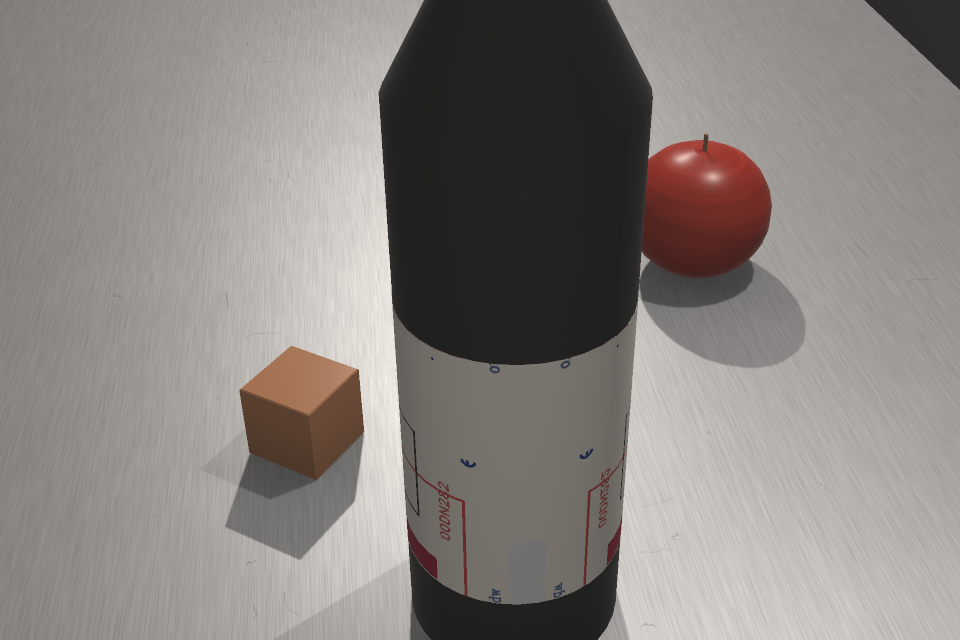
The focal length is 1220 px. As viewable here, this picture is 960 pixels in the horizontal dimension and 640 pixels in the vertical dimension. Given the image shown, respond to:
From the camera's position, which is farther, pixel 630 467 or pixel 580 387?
pixel 630 467

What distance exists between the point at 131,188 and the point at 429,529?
1.483 feet

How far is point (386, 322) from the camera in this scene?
2.268 ft

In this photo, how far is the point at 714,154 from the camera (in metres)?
0.689

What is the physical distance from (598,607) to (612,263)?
0.166 metres

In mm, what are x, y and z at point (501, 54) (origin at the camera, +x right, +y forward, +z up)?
(6, 353, 77)

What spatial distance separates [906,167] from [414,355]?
20.93 inches

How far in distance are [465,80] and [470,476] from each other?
5.80 inches

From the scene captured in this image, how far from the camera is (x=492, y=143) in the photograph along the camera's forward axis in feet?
1.170

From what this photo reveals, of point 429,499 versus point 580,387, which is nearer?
point 580,387

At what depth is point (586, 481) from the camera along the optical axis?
0.442 meters

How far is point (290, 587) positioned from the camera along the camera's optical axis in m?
0.529

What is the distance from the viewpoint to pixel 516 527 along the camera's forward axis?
44.4cm

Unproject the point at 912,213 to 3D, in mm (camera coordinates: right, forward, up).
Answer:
(278, 783, 68)

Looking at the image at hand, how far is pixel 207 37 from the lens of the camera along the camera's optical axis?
40.95 inches

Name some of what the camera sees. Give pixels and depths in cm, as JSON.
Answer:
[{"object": "cube", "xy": [302, 411], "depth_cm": 56.3}]

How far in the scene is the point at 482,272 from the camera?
382 millimetres

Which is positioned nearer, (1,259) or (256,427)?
(256,427)
